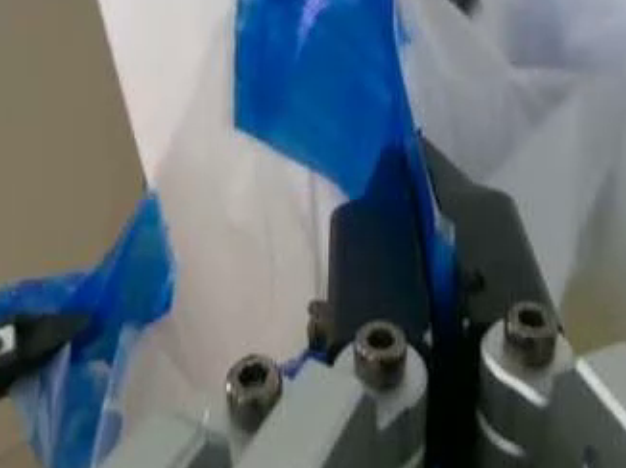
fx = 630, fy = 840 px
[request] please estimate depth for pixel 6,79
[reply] 2.12 metres
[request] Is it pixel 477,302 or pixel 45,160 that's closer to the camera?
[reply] pixel 477,302
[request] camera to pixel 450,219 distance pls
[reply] 0.12 metres
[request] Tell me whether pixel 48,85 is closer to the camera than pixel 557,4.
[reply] no
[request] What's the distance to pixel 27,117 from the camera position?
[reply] 2.16 metres
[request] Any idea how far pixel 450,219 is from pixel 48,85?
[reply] 2.30 metres
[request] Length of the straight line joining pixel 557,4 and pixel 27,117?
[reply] 2.20 metres
